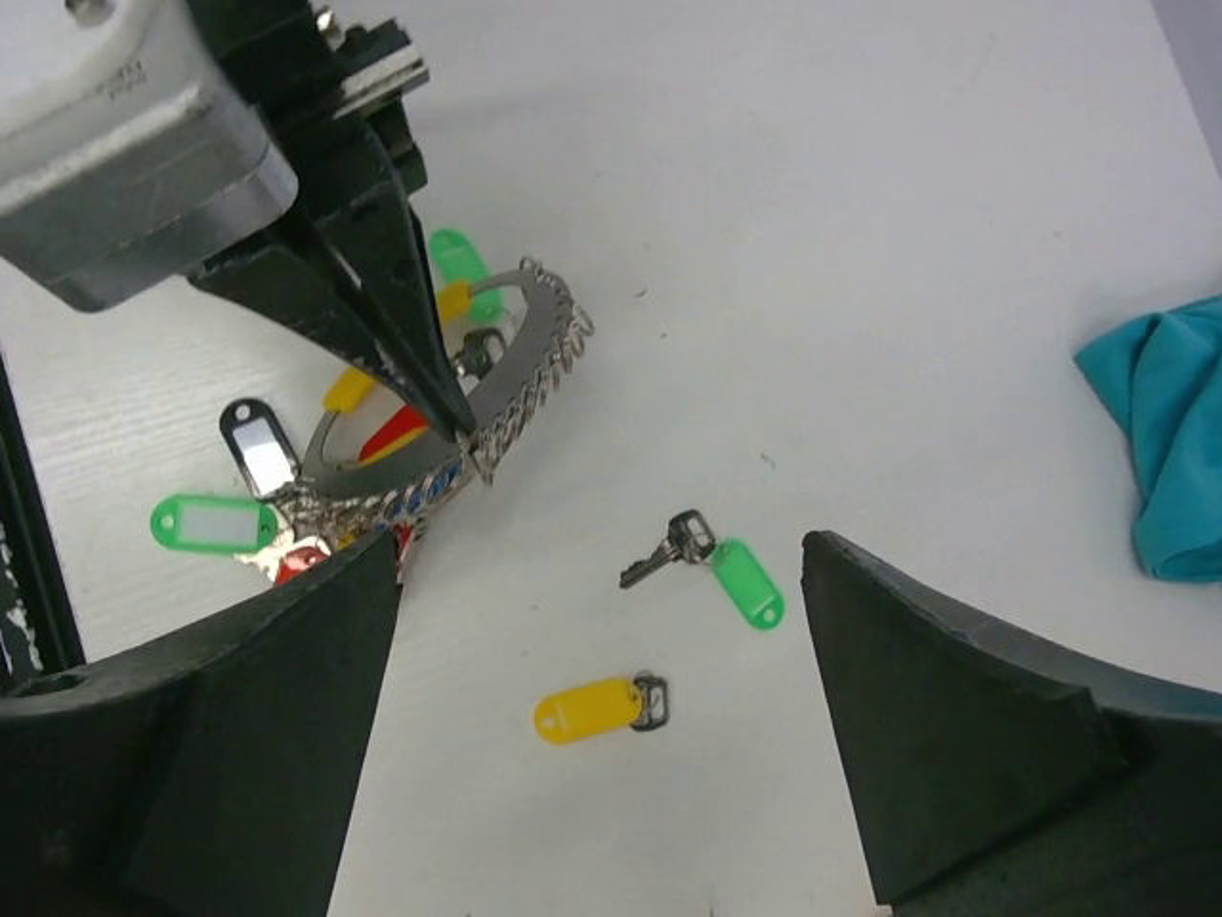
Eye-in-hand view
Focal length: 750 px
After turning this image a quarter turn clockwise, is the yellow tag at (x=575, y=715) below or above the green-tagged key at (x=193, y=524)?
below

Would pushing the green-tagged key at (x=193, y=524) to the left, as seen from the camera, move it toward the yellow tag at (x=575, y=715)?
no

